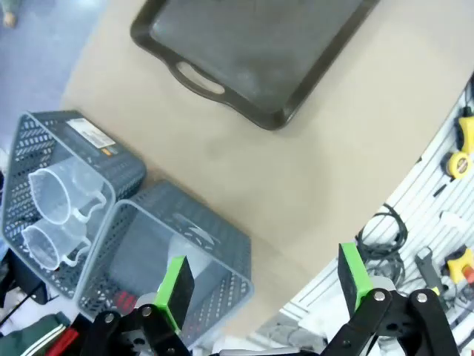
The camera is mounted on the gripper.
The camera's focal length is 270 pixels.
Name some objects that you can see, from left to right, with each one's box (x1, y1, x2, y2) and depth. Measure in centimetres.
- gray plastic basket: [1, 111, 146, 298], 40.8 cm
- clear plastic measuring cup: [21, 217, 91, 270], 45.2 cm
- clear plastic measuring cup: [28, 156, 107, 225], 34.4 cm
- gray plastic basket: [78, 182, 253, 347], 51.4 cm
- dark brown serving tray: [131, 0, 379, 130], 36.8 cm
- black cable: [356, 203, 408, 288], 58.3 cm
- yellow tape measure: [445, 151, 473, 179], 46.7 cm

